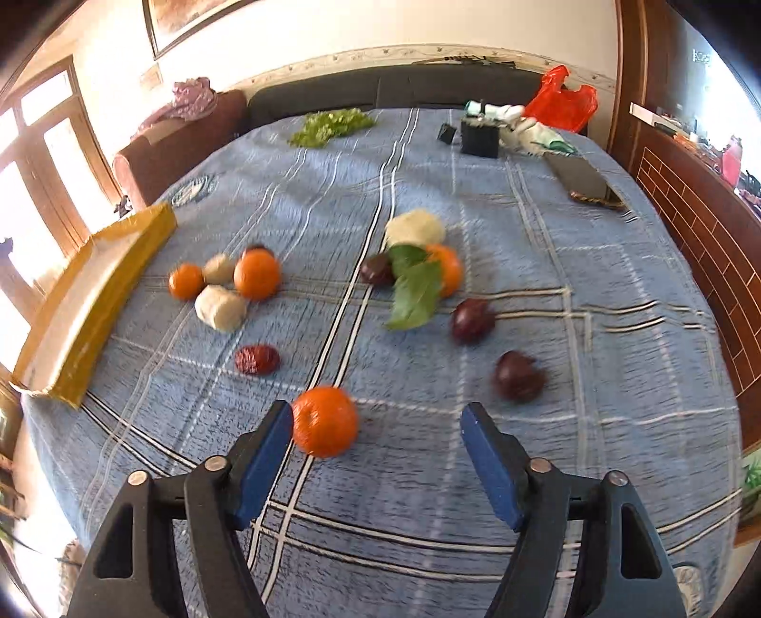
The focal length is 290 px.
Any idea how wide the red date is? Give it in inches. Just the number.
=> 0.8
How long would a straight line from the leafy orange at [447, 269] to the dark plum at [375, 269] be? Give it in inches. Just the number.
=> 1.9
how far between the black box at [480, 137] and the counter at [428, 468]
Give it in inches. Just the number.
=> 15.4
